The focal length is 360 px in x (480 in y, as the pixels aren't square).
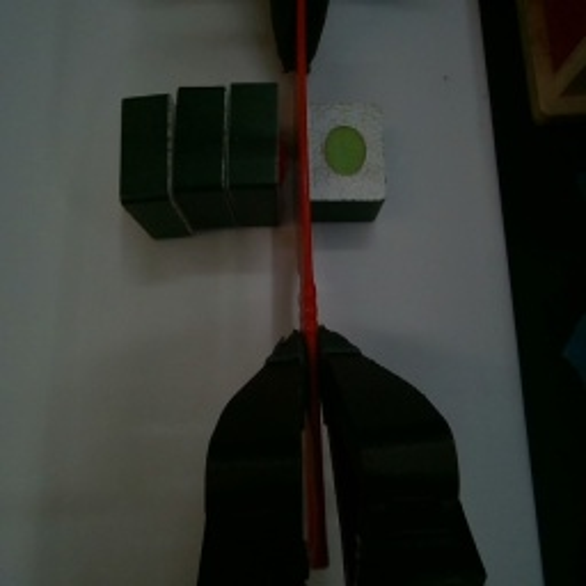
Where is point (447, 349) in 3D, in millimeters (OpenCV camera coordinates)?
(76, 21, 178)

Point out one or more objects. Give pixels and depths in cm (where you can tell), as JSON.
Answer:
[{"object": "red knife", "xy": [305, 207]}, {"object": "white cutting board", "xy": [138, 344], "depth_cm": 17.6}]

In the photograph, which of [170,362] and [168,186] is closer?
[168,186]

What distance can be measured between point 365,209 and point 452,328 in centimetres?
6.4

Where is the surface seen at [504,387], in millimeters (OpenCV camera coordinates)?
(102, 34, 172)

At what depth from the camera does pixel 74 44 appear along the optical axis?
8.00 inches

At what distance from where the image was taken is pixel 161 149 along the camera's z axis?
14.1 cm

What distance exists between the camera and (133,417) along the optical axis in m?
0.17

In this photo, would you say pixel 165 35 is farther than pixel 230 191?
Yes

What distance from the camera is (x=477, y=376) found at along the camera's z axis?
0.574 feet

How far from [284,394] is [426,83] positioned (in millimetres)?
172

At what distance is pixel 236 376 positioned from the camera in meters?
0.17

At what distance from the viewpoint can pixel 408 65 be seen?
20.2 centimetres

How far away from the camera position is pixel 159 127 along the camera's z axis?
0.14m

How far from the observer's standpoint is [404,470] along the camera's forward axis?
7.1 cm

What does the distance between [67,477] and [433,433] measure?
0.17 metres

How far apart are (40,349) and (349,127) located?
0.560 ft
